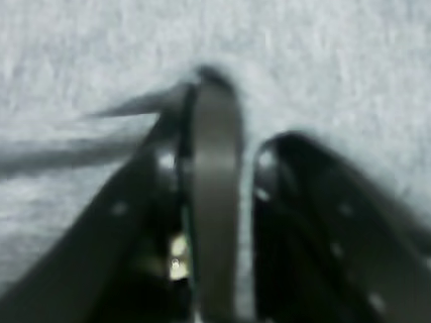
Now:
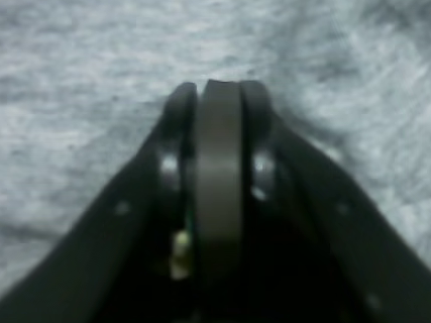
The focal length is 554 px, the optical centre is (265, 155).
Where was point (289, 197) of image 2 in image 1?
on the gripper
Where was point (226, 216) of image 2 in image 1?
moved
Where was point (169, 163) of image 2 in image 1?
on the gripper
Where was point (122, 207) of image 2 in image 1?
on the gripper
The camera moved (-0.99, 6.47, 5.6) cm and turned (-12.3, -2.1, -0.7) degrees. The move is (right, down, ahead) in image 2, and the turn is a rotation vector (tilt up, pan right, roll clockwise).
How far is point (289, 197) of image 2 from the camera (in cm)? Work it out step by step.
Same point in image 1: it moves with the camera, so can't triangulate
Estimated depth ≈ 8.9 cm
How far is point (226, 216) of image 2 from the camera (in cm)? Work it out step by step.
Same point in image 1: it moved, so can't triangulate
Estimated depth ≈ 9.3 cm
